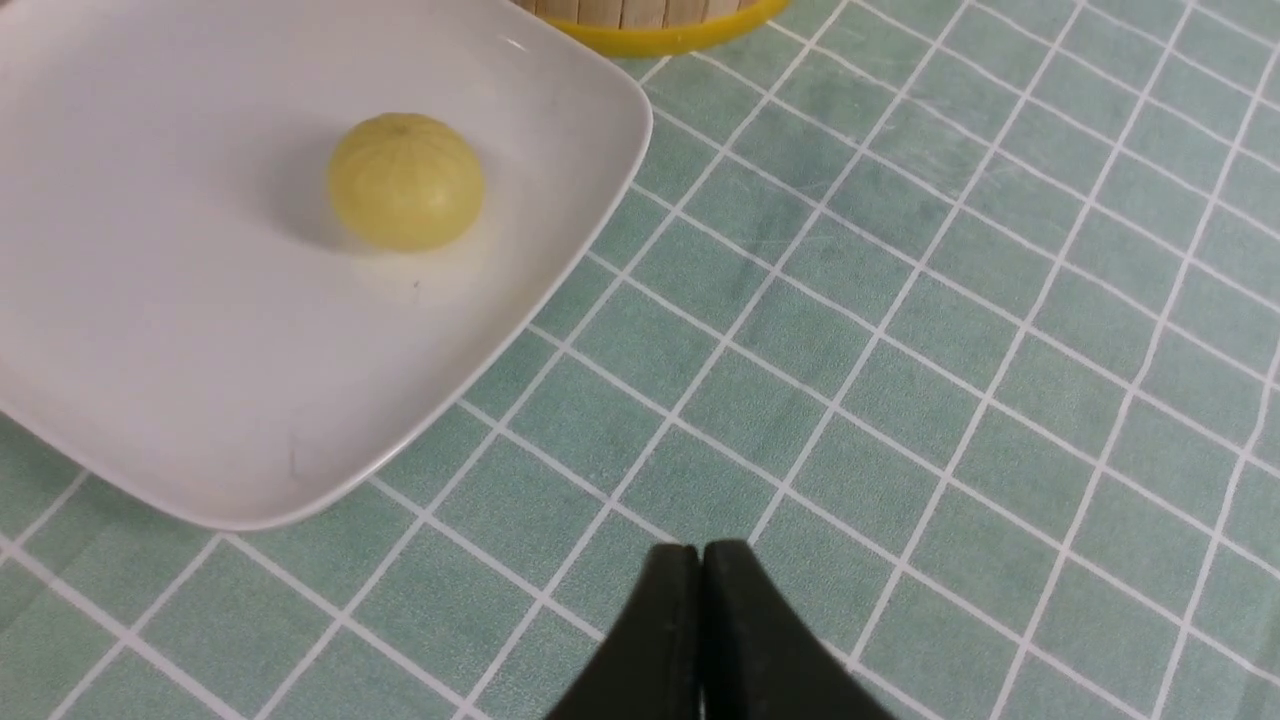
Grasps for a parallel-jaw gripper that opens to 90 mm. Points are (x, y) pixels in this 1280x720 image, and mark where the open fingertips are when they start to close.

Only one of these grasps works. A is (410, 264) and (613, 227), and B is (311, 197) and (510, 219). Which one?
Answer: B

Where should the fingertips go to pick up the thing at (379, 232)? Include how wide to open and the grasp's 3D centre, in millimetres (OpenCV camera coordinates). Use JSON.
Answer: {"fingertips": [[307, 224], [513, 186]], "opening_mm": 76, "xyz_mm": [-92, -64, 339]}

